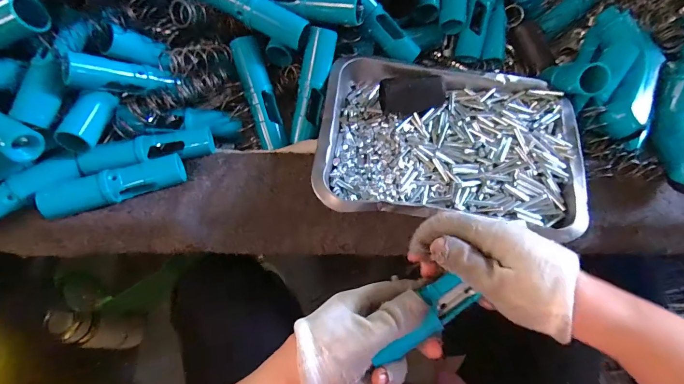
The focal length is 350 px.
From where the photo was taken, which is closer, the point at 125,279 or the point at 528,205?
the point at 528,205

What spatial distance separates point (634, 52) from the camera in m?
0.359

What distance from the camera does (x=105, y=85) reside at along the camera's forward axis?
0.327 m

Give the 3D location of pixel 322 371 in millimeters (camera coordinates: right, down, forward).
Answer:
(-12, 113, 217)

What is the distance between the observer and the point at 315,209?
0.366 metres

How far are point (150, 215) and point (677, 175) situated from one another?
51.7 cm

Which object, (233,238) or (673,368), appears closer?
(673,368)

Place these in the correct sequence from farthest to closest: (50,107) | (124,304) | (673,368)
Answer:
(124,304) > (50,107) > (673,368)

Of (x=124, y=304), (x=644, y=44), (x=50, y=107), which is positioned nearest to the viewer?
(x=50, y=107)

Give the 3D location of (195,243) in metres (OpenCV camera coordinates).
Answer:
(-0.145, 0.051, 0.342)

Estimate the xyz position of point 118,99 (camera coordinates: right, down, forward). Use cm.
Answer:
(-22.0, -9.1, 34.0)

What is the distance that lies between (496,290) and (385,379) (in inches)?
3.84

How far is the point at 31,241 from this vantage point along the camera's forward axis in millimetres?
349

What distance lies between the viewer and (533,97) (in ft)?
1.223

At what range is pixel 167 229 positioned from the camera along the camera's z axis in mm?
339

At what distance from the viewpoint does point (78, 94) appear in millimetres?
326

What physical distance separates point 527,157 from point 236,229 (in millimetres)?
294

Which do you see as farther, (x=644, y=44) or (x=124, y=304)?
(x=124, y=304)

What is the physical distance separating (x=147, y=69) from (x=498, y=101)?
0.361m

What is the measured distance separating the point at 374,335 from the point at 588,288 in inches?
5.40

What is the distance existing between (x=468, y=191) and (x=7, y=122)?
16.36 inches

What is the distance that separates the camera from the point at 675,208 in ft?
1.169

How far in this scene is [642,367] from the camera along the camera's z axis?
219 mm
